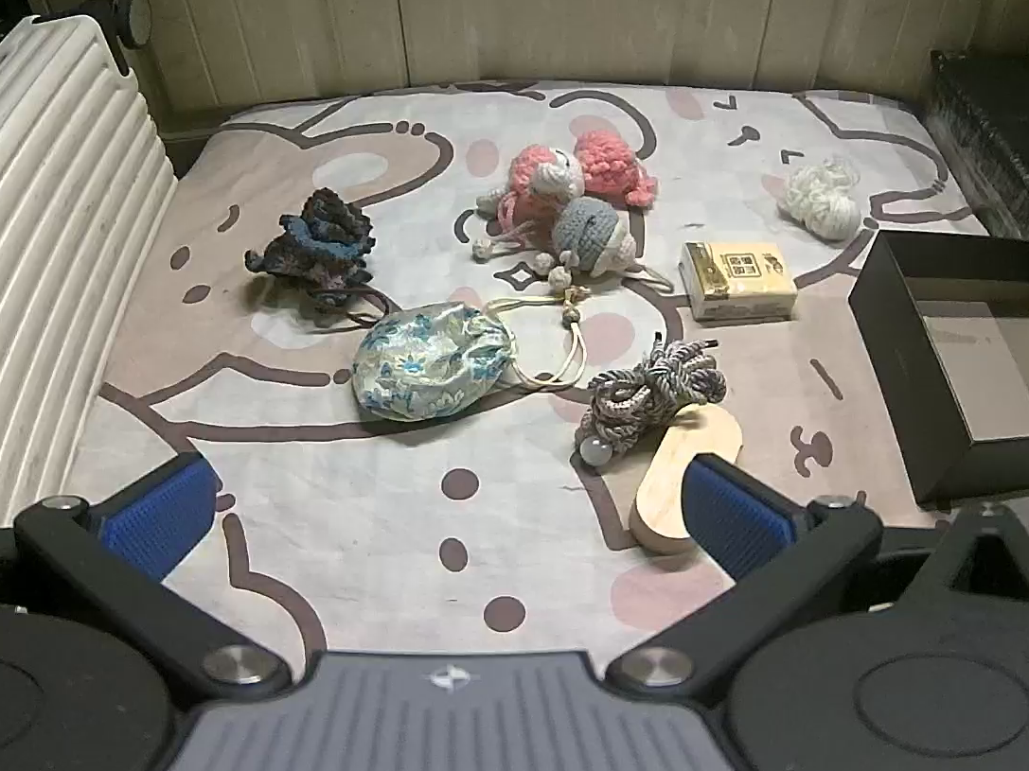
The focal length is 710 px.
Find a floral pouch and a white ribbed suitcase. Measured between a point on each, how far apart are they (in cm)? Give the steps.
Floral pouch: pixel (431, 362), depth ≈ 42.5 cm
White ribbed suitcase: pixel (6, 268), depth ≈ 38.8 cm
Gap across the image ≈ 27.8 cm
Depth gap = 42.5 − 38.8 = 3.7 cm
Straight-line distance = √(gap across the image² + depth gap²) = √(27.8² + 3.7²) = 28.0 cm
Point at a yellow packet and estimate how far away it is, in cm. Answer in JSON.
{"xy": [737, 277], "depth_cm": 45.6}
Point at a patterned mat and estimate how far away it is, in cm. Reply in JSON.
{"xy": [355, 504], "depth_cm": 39.5}
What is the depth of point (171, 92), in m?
0.68
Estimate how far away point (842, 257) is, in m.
0.50
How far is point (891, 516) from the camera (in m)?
0.35
